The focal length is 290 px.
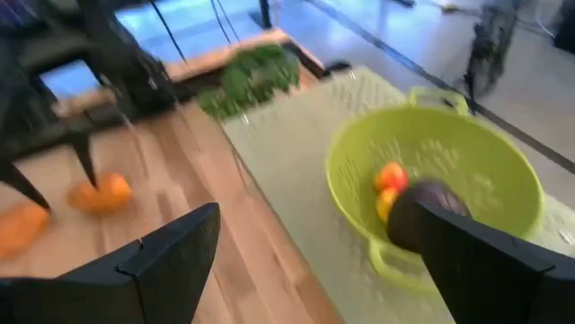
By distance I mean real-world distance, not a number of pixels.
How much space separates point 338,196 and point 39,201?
34.9 cm

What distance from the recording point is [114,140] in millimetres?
588

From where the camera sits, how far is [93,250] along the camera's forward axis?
1.424ft

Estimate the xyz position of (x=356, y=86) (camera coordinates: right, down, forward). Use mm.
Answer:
(87, -105, 403)

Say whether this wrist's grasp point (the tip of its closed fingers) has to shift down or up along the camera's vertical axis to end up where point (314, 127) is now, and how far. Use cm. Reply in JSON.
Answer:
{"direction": "up", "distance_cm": 6.2}

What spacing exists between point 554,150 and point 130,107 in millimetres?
1920

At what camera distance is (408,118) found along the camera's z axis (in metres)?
0.269

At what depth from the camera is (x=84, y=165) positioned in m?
0.354

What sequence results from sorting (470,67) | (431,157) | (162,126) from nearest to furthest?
(431,157), (162,126), (470,67)

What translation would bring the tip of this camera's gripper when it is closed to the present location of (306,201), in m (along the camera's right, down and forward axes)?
(0.002, 0.020, 0.181)

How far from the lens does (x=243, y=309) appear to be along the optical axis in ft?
1.212

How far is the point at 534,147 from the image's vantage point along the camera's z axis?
152.3 centimetres

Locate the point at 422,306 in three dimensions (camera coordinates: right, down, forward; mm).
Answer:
(99, 110, 221)

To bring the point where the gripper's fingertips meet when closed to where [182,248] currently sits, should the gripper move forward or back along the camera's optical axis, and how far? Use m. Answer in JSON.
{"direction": "back", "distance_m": 0.032}

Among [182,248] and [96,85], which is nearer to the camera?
[182,248]

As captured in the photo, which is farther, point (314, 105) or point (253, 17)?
point (253, 17)

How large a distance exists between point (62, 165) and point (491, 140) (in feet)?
2.252

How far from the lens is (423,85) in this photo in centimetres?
201.7

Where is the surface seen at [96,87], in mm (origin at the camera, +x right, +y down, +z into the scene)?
(-481, -183, 700)

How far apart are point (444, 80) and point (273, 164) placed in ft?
6.914

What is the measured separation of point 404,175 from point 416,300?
0.335 feet

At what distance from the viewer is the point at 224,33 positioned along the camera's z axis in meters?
2.671

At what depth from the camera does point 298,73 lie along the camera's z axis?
537mm

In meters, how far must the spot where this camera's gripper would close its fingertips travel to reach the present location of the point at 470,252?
0.049

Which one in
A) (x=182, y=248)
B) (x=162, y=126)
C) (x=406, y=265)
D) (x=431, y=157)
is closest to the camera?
(x=182, y=248)

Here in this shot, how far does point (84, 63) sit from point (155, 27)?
2467 millimetres

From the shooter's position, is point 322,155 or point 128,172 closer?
point 322,155
